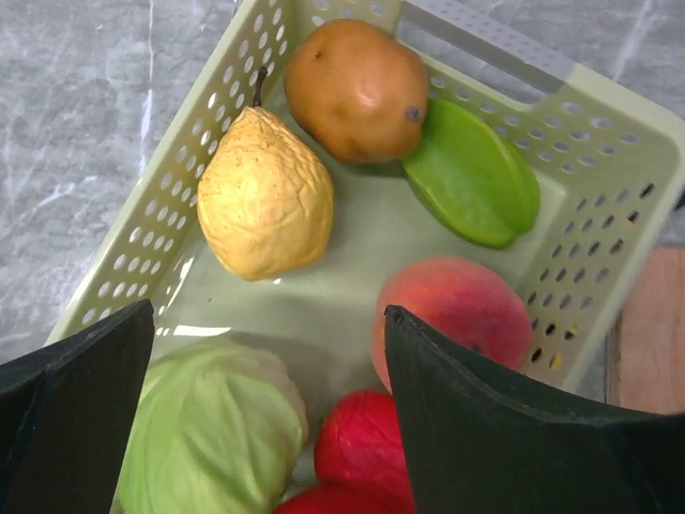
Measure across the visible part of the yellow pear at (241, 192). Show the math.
Physical size ≈ 6.6 cm
Opposite edges: (198, 219), (312, 150)
Apparent size = √((312 - 198)² + (219 - 150)²) = 133 px
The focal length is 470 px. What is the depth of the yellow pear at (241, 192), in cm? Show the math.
Distance from the camera = focal length × physical size / apparent size = 470 × 6.6 / 133 = 23.3 cm
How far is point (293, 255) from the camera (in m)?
0.228
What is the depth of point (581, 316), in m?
0.207
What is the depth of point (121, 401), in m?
0.122
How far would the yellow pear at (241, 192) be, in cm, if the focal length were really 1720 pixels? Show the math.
Distance from the camera = focal length × physical size / apparent size = 1720 × 6.6 / 133 = 85.4 cm
